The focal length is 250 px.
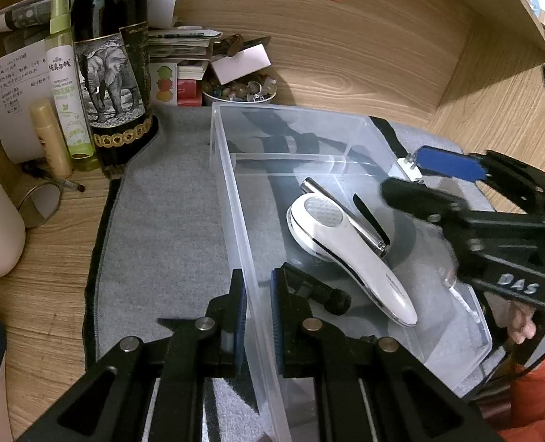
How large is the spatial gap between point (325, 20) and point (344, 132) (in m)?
0.22

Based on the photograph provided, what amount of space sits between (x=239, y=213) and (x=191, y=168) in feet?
0.45

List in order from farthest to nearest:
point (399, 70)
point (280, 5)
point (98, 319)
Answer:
point (399, 70), point (280, 5), point (98, 319)

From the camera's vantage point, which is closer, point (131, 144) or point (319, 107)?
point (131, 144)

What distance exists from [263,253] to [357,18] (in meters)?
0.39

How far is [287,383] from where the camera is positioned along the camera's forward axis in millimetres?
143

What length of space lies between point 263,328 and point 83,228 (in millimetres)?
200

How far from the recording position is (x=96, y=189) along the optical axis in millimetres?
217

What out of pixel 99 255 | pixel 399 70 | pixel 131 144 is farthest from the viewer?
pixel 399 70

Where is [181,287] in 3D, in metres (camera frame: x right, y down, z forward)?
(-0.067, 0.050, 0.170)

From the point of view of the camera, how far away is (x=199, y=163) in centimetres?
24.6

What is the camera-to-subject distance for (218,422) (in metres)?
0.12

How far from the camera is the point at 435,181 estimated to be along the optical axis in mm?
340

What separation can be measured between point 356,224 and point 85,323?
24.8 centimetres

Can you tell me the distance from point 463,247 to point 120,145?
0.861 feet

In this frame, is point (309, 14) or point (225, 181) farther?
point (309, 14)

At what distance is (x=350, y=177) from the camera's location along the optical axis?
0.925ft

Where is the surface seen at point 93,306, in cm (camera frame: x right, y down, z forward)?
(-13.5, 6.6, 14.3)

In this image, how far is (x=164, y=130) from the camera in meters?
0.24

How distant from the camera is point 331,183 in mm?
273

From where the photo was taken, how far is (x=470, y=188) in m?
0.36

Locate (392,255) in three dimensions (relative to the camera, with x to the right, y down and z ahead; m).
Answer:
(0.123, 0.035, 0.230)

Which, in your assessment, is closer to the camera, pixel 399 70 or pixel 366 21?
pixel 366 21
